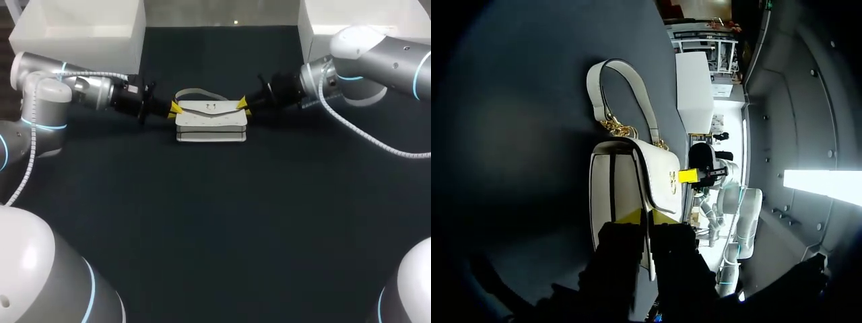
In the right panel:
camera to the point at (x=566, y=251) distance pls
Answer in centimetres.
9.6
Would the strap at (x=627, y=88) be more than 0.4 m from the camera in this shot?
no
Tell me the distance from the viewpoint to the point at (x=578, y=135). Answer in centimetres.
11.4
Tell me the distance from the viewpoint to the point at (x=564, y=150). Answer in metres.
0.101
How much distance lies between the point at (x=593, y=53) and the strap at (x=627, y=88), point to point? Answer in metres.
0.079
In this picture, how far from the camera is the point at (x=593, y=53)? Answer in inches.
4.4
